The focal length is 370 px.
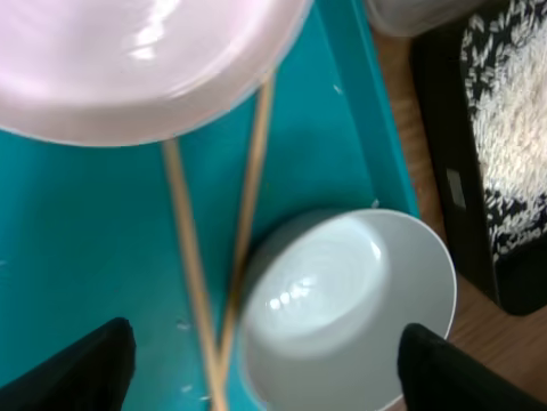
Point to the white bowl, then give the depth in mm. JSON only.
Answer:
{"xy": [345, 303], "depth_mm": 226}

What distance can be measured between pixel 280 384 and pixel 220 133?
0.448 feet

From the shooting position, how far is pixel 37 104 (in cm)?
14.4

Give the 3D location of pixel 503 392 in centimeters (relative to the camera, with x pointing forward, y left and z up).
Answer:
(6.1, -3.8, -3.1)

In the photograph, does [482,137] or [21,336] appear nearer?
[21,336]

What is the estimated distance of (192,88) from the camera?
0.163m

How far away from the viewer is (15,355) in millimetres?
176

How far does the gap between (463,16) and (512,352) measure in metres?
0.259

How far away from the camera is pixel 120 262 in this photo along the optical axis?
0.180 m

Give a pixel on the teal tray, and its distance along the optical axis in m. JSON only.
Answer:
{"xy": [38, 263], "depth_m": 0.169}

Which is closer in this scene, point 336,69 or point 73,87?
point 73,87

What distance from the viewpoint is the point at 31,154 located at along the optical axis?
157mm

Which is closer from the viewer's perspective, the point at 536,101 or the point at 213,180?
the point at 213,180

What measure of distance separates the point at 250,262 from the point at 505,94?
0.608ft

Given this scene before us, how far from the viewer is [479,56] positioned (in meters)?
0.215

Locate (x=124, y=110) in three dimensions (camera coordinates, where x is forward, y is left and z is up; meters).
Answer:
(0.156, 0.063, 0.040)

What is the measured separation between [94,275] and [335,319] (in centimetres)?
13.9

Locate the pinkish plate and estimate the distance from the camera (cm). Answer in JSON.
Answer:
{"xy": [97, 57], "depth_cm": 15.2}

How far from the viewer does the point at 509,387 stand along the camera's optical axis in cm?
6.3

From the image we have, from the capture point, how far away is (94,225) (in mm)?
172
